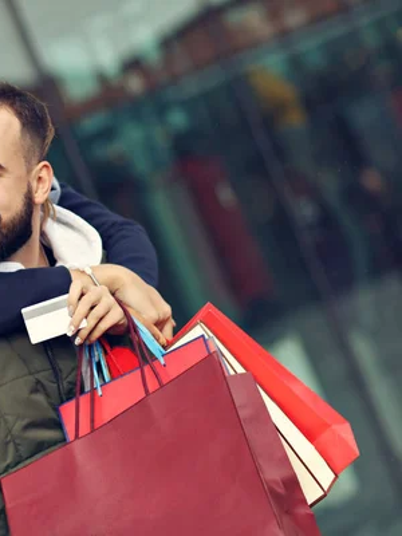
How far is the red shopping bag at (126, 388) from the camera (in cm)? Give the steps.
Endpoints: (62, 425), (212, 350)
True size ≈ 20.0 cm
Size in the image = √((212 - 62)² + (425 - 350)²) = 168 px
Focal length ≈ 1940 px
Depth = focal length × true size / size in the image = 1940 × 20.0 / 168 = 231.0 cm
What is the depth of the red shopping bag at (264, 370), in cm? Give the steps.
Endpoints: (191, 319), (355, 459)
True size ≈ 25.7 cm
Size in the image = √((355 - 191)² + (459 - 319)²) = 216 px
Depth = focal length × true size / size in the image = 1940 × 25.7 / 216 = 230.8 cm
